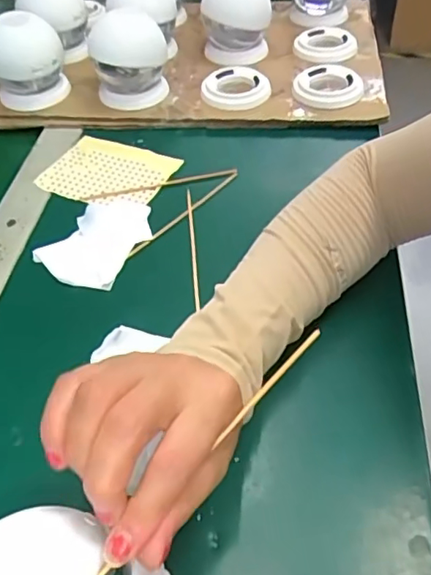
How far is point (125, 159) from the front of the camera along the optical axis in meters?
0.54

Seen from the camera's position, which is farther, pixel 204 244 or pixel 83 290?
pixel 204 244

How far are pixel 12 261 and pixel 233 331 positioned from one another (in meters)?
0.22

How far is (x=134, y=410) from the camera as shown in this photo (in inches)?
8.47

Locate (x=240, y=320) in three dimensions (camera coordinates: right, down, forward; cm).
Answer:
(1.4, 1.9, 32.1)

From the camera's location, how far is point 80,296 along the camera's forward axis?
1.389 ft

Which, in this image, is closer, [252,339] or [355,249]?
[252,339]

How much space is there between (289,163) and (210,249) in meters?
0.14

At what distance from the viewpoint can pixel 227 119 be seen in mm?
575

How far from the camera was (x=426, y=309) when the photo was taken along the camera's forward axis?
4.741ft

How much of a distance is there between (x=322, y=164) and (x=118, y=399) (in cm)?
41.9

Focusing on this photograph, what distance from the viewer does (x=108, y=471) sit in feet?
0.69

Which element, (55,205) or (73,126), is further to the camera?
(73,126)

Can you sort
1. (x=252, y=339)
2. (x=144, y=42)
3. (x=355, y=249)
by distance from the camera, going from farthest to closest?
(x=144, y=42) > (x=355, y=249) > (x=252, y=339)

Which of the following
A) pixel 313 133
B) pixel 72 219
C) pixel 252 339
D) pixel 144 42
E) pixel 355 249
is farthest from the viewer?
pixel 144 42

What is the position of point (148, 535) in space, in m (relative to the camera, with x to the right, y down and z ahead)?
(-0.026, 0.096, 0.215)

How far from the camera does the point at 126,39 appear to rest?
2.014 ft

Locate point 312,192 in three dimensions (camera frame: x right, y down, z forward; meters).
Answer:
(0.067, -0.066, 0.389)

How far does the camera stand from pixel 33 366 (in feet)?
1.25

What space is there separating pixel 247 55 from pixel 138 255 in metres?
0.33

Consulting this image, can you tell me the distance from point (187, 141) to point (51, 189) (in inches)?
5.67

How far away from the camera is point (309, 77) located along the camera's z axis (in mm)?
594

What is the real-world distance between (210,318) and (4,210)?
26.1cm
